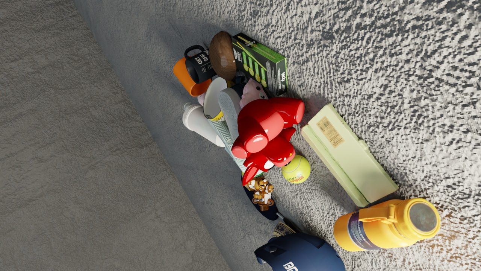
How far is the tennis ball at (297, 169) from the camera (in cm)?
78.9
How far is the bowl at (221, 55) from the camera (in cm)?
82.8
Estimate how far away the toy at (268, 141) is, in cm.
72.7
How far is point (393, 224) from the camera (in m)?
0.571
